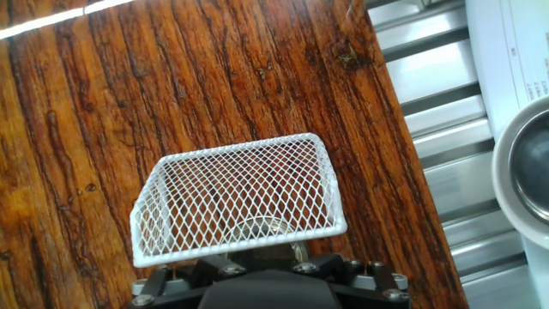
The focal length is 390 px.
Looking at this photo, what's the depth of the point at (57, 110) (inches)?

Approx. 11.1 inches

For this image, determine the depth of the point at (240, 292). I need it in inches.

Approx. 4.2 inches

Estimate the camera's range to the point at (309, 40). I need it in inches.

Approx. 11.1 inches

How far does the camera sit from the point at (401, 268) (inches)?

Approx. 10.8 inches

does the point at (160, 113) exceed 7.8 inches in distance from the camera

Yes

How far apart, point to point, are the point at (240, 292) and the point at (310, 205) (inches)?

Approx. 6.7 inches

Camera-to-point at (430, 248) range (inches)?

Approx. 10.8 inches

